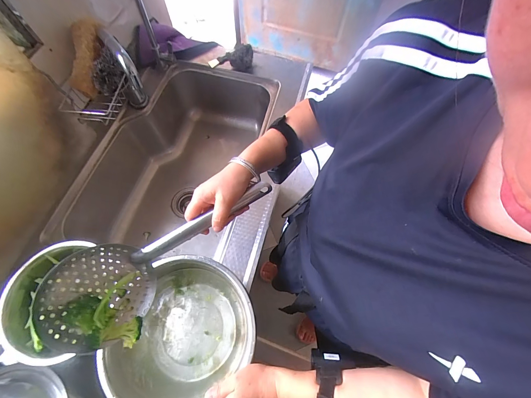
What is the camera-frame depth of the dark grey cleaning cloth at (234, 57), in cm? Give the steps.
Edges: (208, 62), (252, 66)
True span across the line of sight ≈ 13.9 cm
Apparent span = √((252 − 208)² + (66 − 62)²) = 44 px
Focal length ≈ 260 px
Depth = focal length × true span / apparent span = 260 × 13.9 / 44 = 82.1 cm
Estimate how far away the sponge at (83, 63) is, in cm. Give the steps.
Edges: (88, 18), (87, 97)
True span across the line of sight ≈ 17.8 cm
Apparent span = √((88 − 87)² + (97 − 18)²) = 79 px
Depth = focal length × true span / apparent span = 260 × 17.8 / 79 = 58.6 cm
